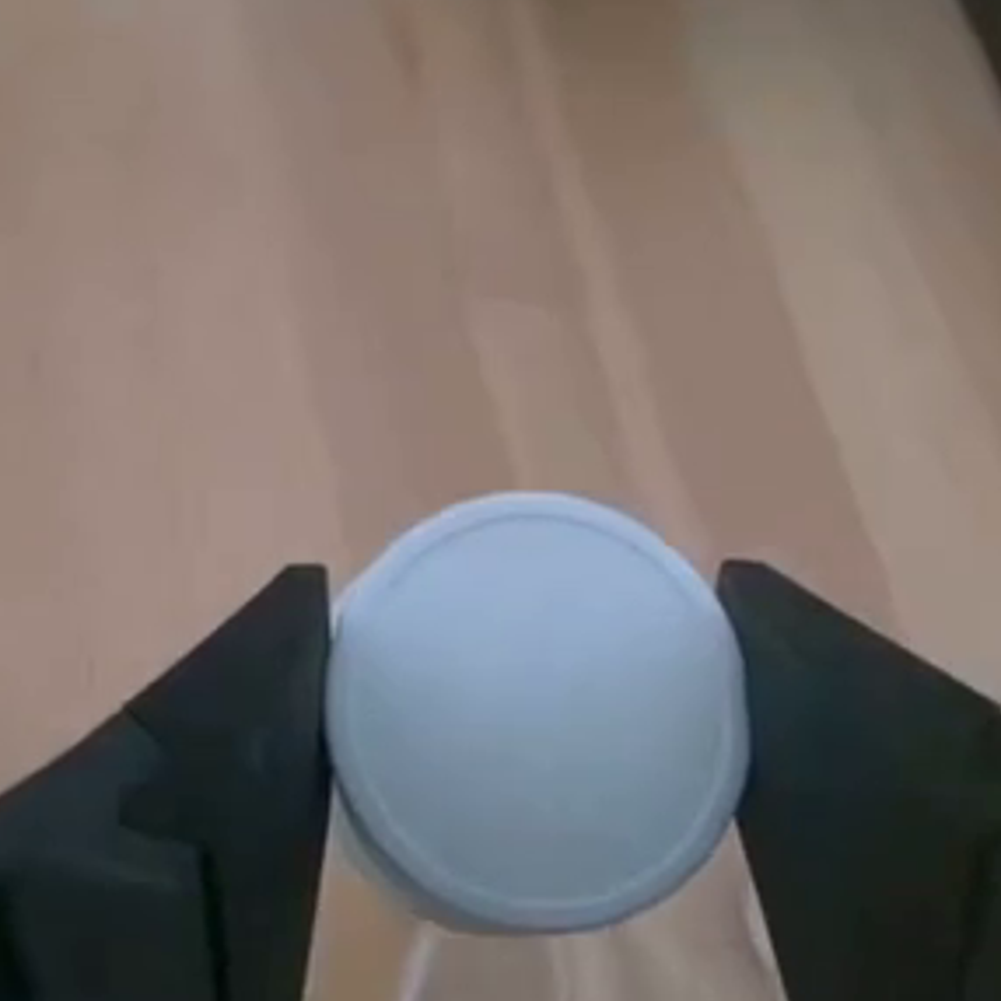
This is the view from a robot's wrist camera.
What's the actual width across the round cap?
3.4 centimetres
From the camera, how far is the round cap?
9.6 centimetres
